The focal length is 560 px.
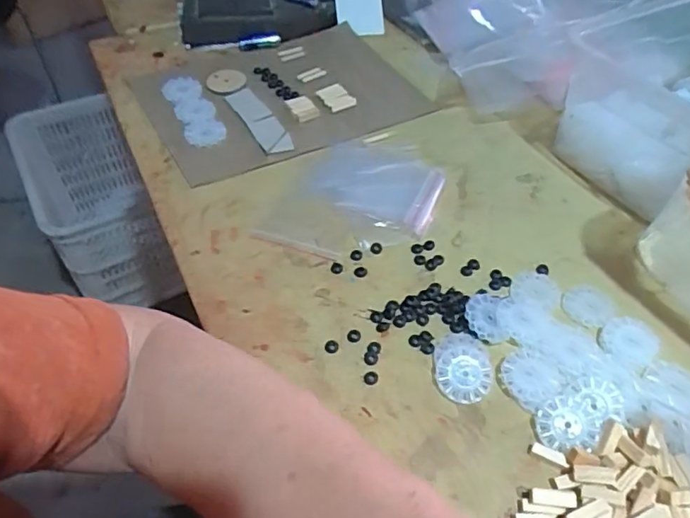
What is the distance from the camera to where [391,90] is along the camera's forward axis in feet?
2.07

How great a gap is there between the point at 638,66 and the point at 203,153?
1.524 ft

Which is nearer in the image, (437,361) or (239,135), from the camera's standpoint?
(437,361)

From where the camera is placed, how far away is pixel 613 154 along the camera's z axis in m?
0.54

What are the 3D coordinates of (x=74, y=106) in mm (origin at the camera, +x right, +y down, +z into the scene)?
(-608, -345, 1319)

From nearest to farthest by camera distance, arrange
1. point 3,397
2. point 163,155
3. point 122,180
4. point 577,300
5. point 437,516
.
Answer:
point 437,516, point 3,397, point 577,300, point 163,155, point 122,180

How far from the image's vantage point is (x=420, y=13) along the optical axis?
0.73 m

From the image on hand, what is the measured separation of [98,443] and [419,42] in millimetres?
596

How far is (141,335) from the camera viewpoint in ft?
1.00

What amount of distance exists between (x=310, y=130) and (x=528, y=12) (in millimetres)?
289

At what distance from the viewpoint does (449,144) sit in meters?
0.58

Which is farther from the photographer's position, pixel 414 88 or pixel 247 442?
pixel 414 88

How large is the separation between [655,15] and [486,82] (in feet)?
0.61

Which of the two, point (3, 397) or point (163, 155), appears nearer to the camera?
point (3, 397)

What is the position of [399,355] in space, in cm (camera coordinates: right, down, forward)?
(4.0, 7.1, 41.0)

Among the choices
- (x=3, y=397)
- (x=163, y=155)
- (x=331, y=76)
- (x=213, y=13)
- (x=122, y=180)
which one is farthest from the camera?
(x=122, y=180)

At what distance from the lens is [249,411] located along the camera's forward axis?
0.852 ft

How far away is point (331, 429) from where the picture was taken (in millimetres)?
248

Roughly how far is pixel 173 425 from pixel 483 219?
33.8 centimetres

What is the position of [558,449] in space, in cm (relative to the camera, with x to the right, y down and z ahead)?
(14.0, 12.4, 35.7)

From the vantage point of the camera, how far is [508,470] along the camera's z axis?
0.35 metres

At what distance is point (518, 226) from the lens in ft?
1.63

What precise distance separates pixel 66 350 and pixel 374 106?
0.43 metres
